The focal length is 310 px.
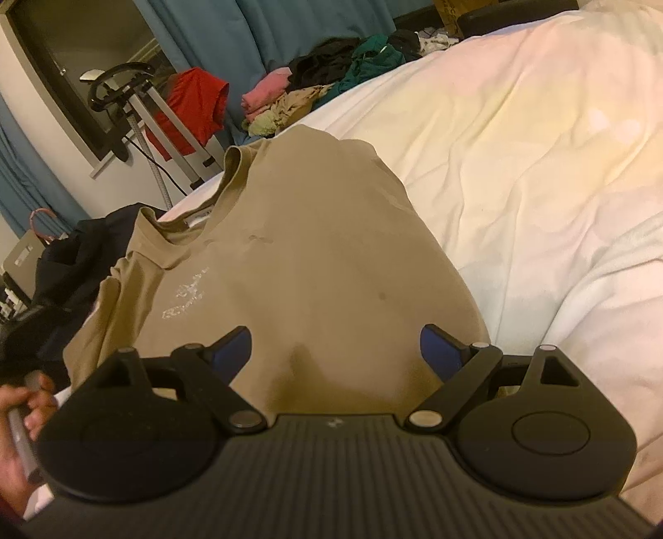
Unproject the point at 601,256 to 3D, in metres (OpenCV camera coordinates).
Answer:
(0.155, -0.001, 0.131)

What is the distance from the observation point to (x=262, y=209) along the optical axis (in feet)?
0.931

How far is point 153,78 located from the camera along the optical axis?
34.18 inches

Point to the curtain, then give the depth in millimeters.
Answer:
(256, 37), 1055 millimeters

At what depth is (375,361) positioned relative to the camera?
15.8cm

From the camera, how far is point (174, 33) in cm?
92.0

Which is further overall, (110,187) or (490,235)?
(110,187)

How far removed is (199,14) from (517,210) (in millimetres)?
1430

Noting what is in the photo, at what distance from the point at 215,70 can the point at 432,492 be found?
1.438 metres

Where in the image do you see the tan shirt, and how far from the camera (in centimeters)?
(298, 256), 22.4 centimeters

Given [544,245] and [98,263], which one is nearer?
[544,245]

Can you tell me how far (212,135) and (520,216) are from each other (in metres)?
1.231

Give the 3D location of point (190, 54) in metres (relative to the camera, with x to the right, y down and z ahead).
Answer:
(-0.635, -0.879, 1.001)

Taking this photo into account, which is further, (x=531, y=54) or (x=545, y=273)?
(x=531, y=54)

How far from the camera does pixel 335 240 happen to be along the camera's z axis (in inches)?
8.29

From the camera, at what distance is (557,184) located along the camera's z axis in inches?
7.10

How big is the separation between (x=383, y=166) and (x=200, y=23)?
1.331 meters

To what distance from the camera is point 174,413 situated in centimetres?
5.3

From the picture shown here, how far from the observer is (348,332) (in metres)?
0.175
